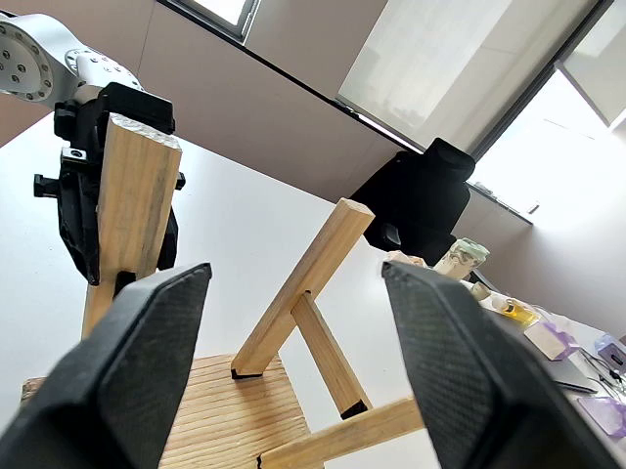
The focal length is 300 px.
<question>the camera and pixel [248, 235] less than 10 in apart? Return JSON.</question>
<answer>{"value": false}</answer>
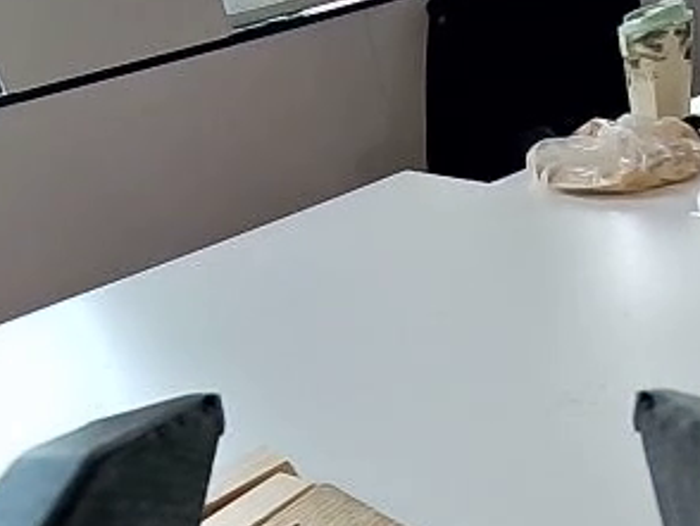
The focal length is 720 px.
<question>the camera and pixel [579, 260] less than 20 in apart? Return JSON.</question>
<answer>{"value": false}</answer>
